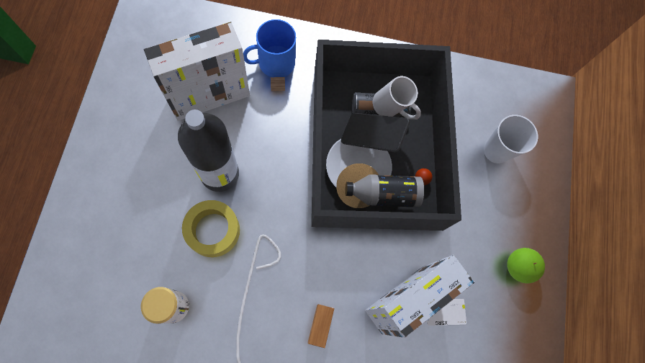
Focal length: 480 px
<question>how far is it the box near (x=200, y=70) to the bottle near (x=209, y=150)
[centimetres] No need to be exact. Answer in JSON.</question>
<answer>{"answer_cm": 20}</answer>
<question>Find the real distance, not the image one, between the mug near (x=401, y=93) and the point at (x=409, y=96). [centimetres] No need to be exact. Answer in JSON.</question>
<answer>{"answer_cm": 3}</answer>
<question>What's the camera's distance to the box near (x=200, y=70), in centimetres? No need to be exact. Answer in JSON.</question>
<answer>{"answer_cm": 96}</answer>
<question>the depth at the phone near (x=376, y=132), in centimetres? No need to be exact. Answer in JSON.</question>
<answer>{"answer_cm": 105}</answer>
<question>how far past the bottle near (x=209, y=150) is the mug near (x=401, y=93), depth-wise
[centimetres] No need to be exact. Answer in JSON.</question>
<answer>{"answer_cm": 24}</answer>
